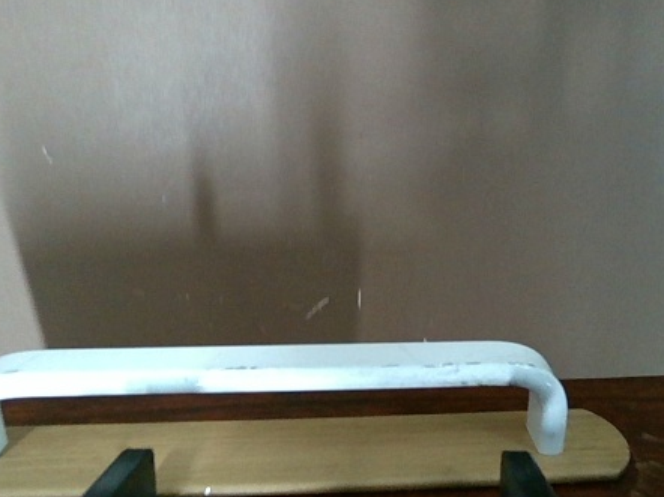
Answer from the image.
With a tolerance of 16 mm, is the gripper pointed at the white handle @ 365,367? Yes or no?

no

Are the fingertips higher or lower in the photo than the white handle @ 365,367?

lower

